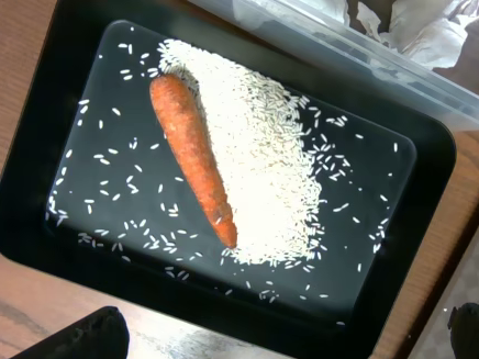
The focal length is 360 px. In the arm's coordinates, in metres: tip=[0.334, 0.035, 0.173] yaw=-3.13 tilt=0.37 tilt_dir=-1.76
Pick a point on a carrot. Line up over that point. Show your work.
Carrot: at (171, 98)
Spot straight below the gripper: (265, 221)
Offset right in the picture ≈ -0.063 m
Offset up in the picture ≈ 0.086 m
Picture right, in the arm's axes = (cos(yaw), sin(yaw)) = (cos(-3.13), sin(-3.13)) = (-1.000, -0.012)
Picture up, in the arm's axes = (-sin(yaw), cos(yaw)) = (0.012, -1.000)
Move = offset right × picture right + offset up × picture up = -0.063 × (-1.000, -0.012) + 0.086 × (0.012, -1.000) = (0.064, -0.085) m
Target = tip + move = (0.334, 0.035) + (0.064, -0.085) = (0.398, -0.050) m
Distance to move = √(0.064² + (-0.085)²) = 0.106 m
Already lined up (within 0.02 m)? 0.106 ≥ 0.02, so no
